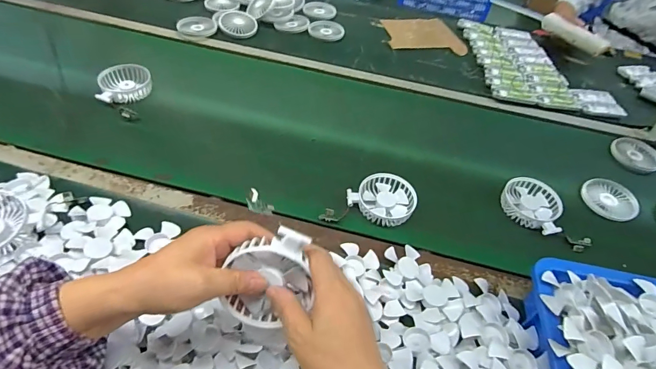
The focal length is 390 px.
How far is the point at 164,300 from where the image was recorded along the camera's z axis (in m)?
0.305

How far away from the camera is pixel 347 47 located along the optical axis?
0.945 meters

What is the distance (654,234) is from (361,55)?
674mm

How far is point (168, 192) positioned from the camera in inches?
23.37

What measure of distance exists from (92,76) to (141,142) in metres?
0.217

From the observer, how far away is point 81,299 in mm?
302

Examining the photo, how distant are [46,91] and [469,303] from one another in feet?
2.736

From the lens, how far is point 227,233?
338mm

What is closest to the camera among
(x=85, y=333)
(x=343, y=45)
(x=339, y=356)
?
(x=339, y=356)

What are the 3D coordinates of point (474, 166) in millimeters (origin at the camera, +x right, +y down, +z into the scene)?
(268, -33, 702)

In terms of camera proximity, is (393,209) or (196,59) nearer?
(393,209)

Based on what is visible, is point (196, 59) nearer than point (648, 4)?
Yes

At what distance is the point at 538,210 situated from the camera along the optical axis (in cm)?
62.6

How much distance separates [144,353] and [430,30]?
1027 mm

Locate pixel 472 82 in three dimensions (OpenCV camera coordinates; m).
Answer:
(0.336, -0.237, 0.896)

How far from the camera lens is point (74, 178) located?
1.935ft

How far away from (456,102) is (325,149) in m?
0.336

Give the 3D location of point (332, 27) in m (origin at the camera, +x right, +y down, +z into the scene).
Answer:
(0.011, -0.406, 0.995)

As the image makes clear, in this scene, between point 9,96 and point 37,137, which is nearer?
point 37,137

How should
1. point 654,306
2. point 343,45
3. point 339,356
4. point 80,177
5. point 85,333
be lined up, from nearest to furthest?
point 339,356
point 85,333
point 654,306
point 80,177
point 343,45

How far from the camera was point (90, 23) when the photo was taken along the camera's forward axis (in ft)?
3.066

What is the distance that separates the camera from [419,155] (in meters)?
0.715

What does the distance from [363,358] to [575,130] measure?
2.528 ft
